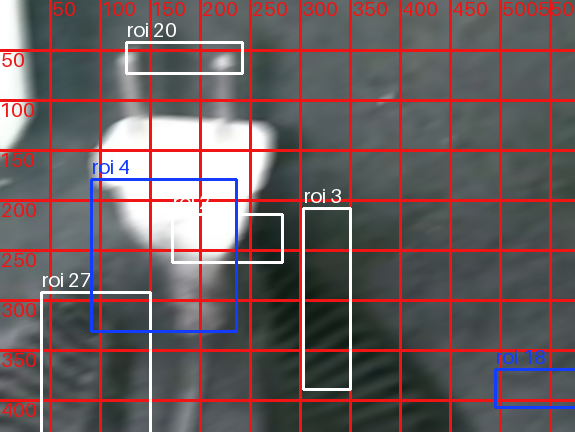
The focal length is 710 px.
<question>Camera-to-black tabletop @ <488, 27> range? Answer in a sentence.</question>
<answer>The range from the camera to the black tabletop @ <488, 27> is 3.9 inches.</answer>
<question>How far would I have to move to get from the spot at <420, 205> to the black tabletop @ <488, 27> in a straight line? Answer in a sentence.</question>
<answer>distance from the spot at <420, 205> to the black tabletop @ <488, 27> is roughly 1.2 inches</answer>
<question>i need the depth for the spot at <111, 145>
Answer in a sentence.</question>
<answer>Looking through the camera, the spot at <111, 145> is about 4.2 inches away.</answer>
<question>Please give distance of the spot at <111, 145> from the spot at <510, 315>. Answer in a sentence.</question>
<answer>The 3D distance between the spot at <111, 145> and the spot at <510, 315> comes to 2.9 inches.</answer>
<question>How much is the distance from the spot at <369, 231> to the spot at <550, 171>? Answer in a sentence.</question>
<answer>Taking depth into account, the spot at <369, 231> and the spot at <550, 171> are 1.1 inches apart.</answer>
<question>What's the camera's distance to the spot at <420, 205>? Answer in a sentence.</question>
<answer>Measured from the camera, the spot at <420, 205> is 4.5 inches away.</answer>
